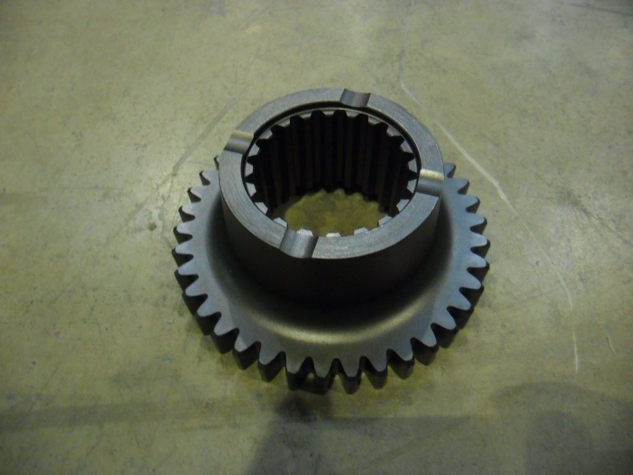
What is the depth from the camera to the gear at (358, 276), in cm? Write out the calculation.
Edge pixels: (172, 252), (488, 250)
Physical span across the view ≈ 14.5 cm
Span in pixels = √((488 − 172)² + (252 − 250)²) = 316 px
Focal length ≈ 490 px
Distance from the camera = focal length × physical span / span in pixels = 490 × 14.5 / 316 = 22.5 cm
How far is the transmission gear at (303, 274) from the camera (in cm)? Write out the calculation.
Edge pixels: (176, 239), (488, 241)
Physical span across the view ≈ 14.3 cm
Span in pixels = √((488 − 176)² + (241 − 239)²) = 312 px
Distance from the camera = focal length × physical span / span in pixels = 490 × 14.3 / 312 = 22.5 cm
